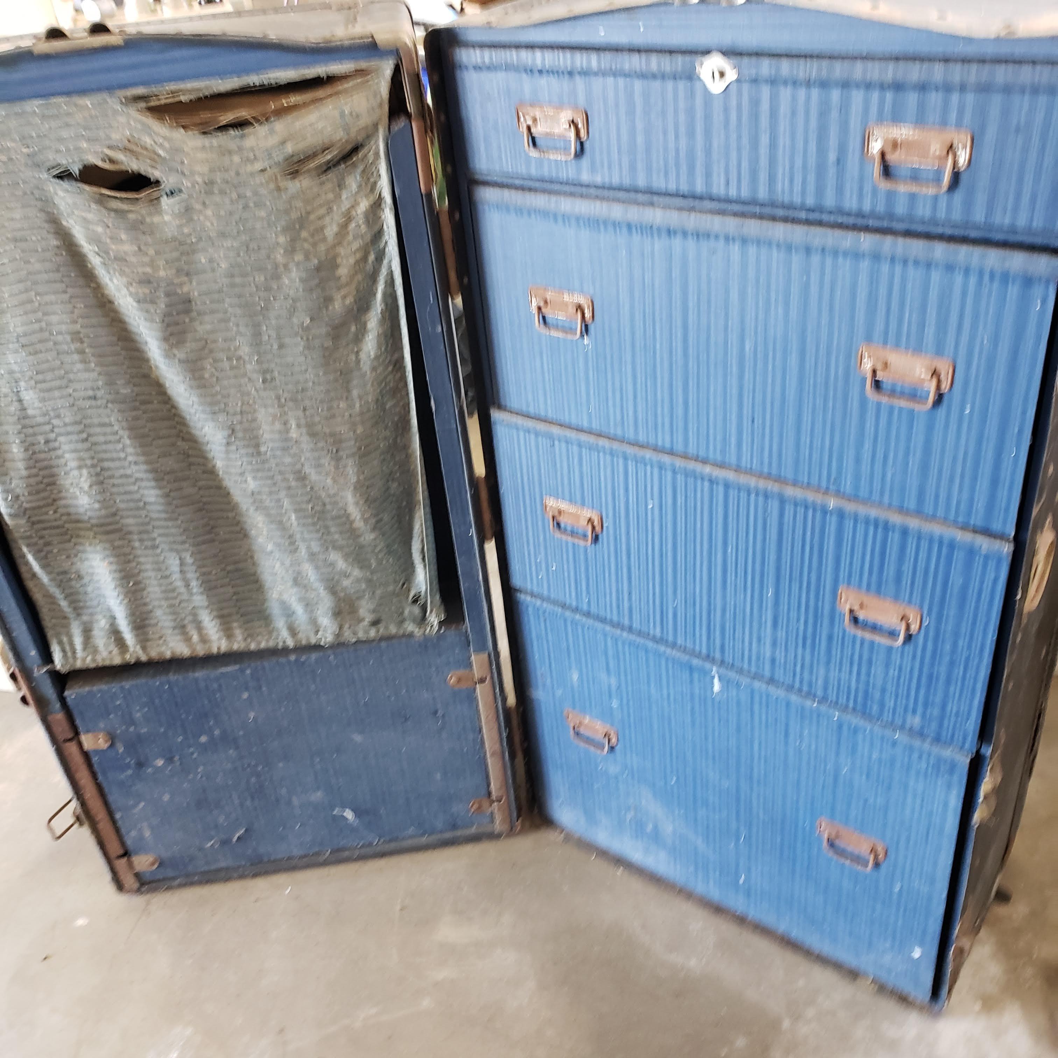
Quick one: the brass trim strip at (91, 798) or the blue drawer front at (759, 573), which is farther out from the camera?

The brass trim strip.

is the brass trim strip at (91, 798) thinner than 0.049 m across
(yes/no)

Yes.

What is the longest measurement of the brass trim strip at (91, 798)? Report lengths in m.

0.19 m.

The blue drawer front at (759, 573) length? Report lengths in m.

0.44 m.

